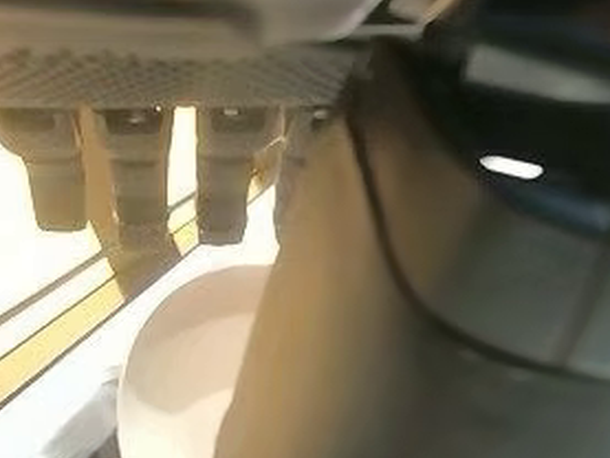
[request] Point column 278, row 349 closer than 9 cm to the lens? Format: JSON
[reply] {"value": true}
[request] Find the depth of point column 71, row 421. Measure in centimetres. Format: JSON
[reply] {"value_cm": 47.1}
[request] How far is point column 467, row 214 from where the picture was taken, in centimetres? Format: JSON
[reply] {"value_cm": 5.2}
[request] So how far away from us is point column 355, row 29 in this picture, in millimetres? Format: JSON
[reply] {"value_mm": 65}
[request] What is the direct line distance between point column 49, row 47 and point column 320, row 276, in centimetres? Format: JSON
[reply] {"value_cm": 3.6}
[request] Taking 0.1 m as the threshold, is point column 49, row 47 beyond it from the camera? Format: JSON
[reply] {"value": false}
